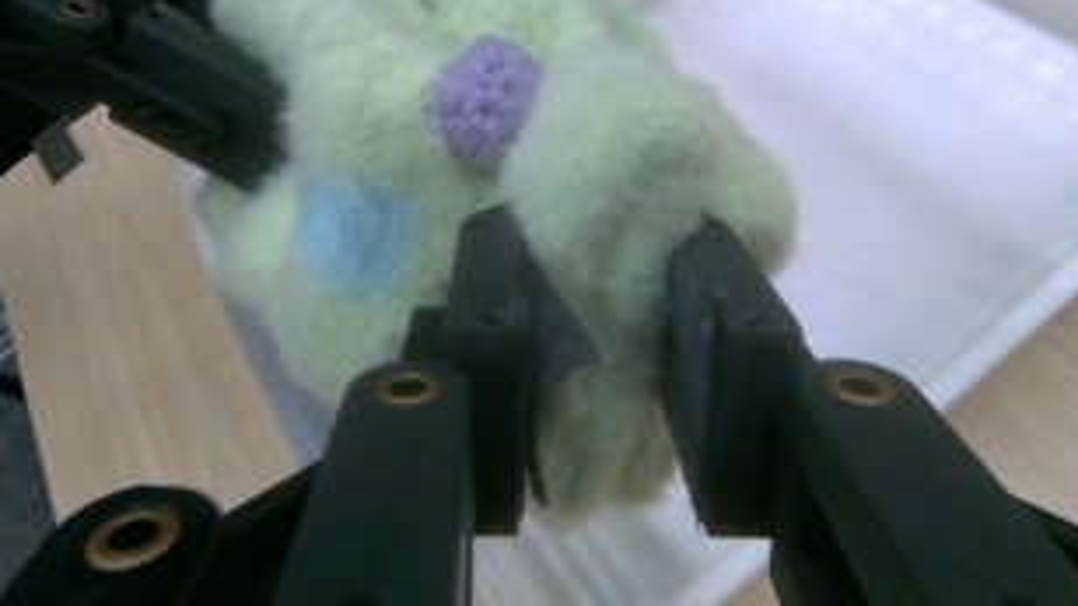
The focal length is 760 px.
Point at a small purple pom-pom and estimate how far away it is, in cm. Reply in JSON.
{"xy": [488, 82], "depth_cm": 9.6}
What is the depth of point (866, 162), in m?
0.264
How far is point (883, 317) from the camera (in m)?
0.236
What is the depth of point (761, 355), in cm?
7.3
